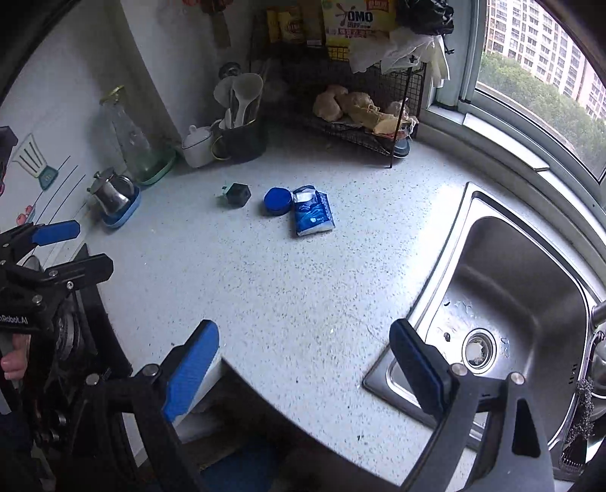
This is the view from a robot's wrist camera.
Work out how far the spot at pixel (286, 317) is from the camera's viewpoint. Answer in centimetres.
27 centimetres
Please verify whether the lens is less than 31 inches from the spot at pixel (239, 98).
Yes
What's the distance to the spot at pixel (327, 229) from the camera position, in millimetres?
321 millimetres
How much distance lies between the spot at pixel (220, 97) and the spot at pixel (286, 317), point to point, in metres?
0.44 metres
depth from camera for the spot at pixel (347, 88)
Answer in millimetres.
361 millimetres
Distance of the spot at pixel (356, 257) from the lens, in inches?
12 inches
